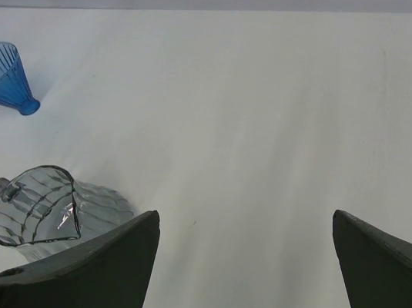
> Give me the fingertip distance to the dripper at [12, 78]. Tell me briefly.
The gap is 426 millimeters.
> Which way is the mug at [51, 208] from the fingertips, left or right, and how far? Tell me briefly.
My estimate is 207 millimeters to the left.
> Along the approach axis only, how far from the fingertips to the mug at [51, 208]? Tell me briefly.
About 99 millimeters.
